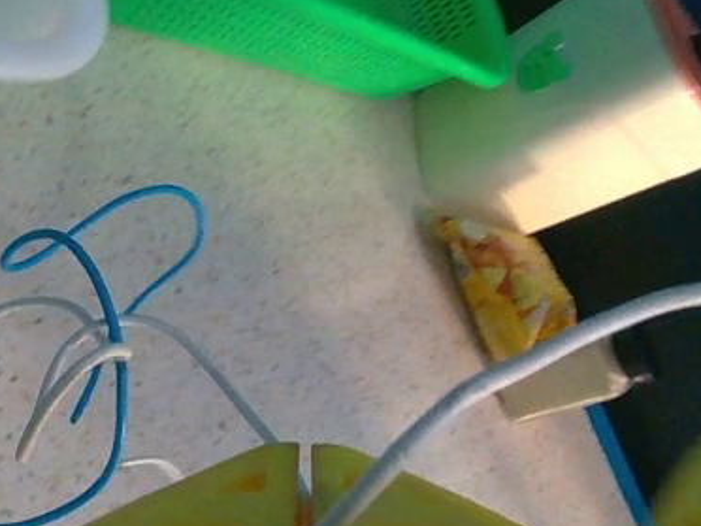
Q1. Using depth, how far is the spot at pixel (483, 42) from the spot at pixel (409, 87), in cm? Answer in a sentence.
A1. The segment joining the spot at pixel (483, 42) and the spot at pixel (409, 87) has a length of 6.5 cm.

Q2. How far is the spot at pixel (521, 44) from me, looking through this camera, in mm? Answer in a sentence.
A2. From where the picture was taken, the spot at pixel (521, 44) is about 552 mm away.

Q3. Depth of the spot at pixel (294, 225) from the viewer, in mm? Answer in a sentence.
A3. From where the picture was taken, the spot at pixel (294, 225) is about 446 mm away.

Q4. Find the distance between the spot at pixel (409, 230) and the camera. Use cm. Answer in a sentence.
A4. From the lens, the spot at pixel (409, 230) is about 54.6 cm away.

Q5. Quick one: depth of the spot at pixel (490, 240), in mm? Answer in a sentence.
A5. The spot at pixel (490, 240) has a depth from the camera of 551 mm.

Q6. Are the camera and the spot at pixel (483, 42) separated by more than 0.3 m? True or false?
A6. True.

